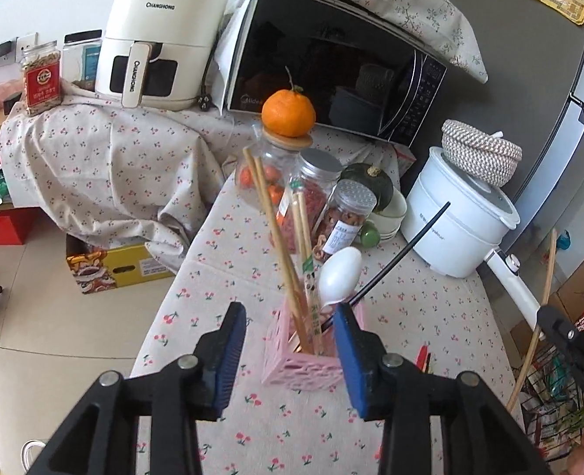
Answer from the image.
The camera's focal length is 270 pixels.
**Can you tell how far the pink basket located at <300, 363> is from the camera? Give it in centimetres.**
The pink basket located at <300, 363> sits about 19.9 cm away.

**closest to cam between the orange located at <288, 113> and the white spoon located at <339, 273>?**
The white spoon, by the look of it.

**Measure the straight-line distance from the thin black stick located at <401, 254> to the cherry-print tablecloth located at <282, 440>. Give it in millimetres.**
roughly 213 mm

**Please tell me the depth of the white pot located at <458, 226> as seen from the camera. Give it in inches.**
About 15.7 in.

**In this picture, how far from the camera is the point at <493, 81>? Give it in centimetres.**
The camera is 47.8 cm from the point at <493, 81>.

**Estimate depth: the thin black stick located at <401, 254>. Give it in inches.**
Estimated at 9.2 in.

